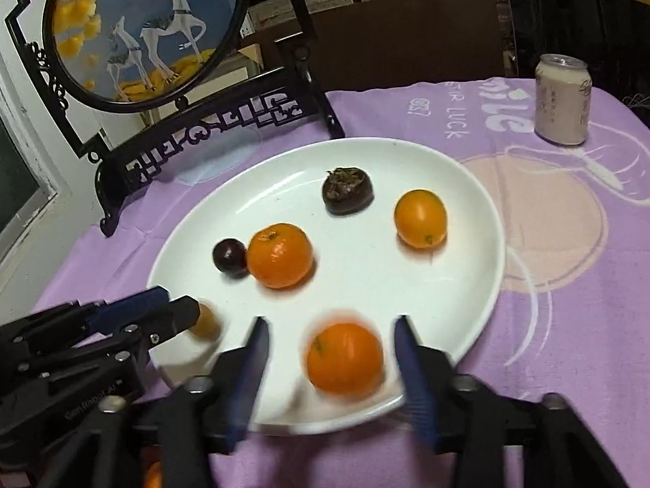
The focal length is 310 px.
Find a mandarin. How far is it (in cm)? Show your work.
Pixel: (280, 251)
Edge pixels: (248, 270), (310, 243)
Apparent size = √((310 - 248)² + (270 - 243)²) = 68 px
True size ≈ 4.6 cm
Distance = focal length · true size / apparent size = 310 · 4.6 / 68 = 21.0 cm
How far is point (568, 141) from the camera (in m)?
0.25
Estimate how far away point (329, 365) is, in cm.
12.7
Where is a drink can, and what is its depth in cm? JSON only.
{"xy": [563, 78], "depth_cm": 20.9}
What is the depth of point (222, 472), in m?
0.14
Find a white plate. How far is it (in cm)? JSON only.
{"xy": [368, 274], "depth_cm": 20.7}
